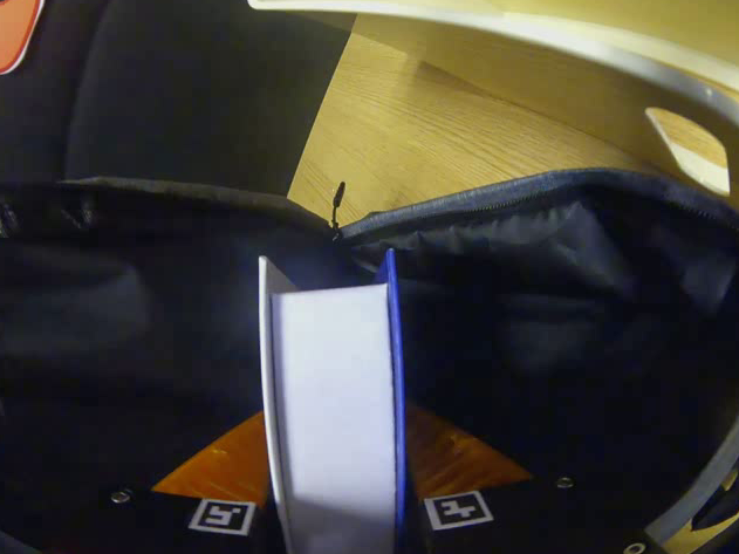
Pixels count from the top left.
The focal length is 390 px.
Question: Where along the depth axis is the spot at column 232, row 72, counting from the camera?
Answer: About 375 millimeters.

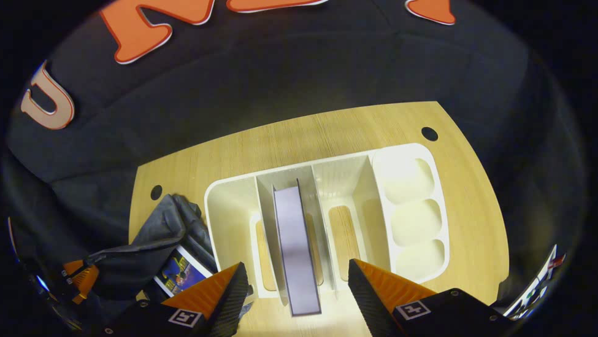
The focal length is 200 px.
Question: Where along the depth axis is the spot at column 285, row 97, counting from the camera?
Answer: About 458 millimeters.

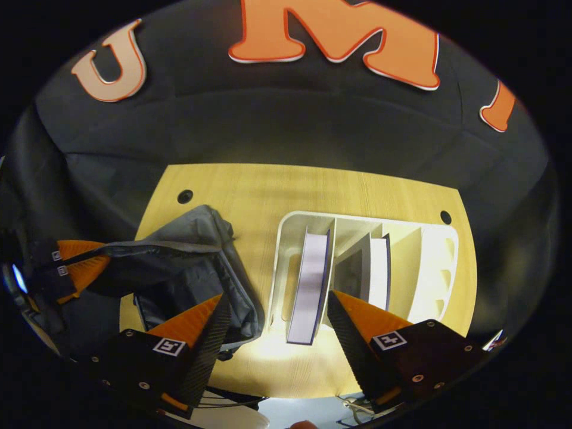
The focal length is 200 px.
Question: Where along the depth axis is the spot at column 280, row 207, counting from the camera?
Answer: About 526 millimeters.

